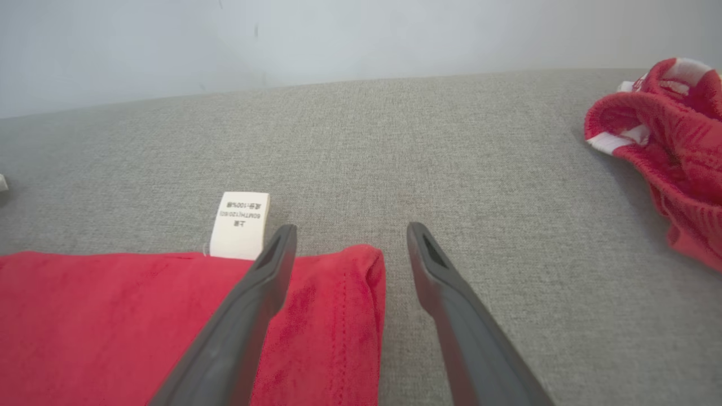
Please tell me the depth of pixel 599,212 as seen from the camera. [cm]
=> It's roughly 14.2 centimetres from the lens.
Please tell me the depth of pixel 114,48 as seen from the camera. [cm]
=> It's roughly 38.0 centimetres from the lens.
Please tell me the depth of pixel 466,267 as seen from the camera. [cm]
=> It's roughly 12.9 centimetres from the lens.
